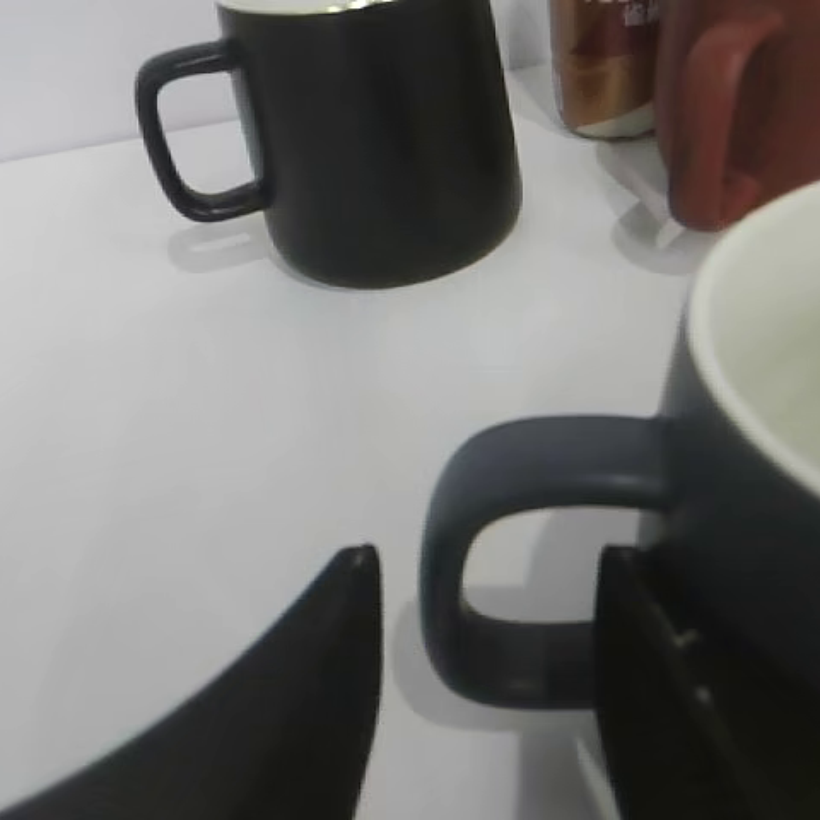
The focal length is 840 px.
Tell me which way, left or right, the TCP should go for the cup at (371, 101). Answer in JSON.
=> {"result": "left"}
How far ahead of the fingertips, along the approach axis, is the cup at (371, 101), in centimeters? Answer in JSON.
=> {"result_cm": 14.8}
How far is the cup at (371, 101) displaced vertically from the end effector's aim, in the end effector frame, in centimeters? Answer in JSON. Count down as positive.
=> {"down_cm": -6.4}
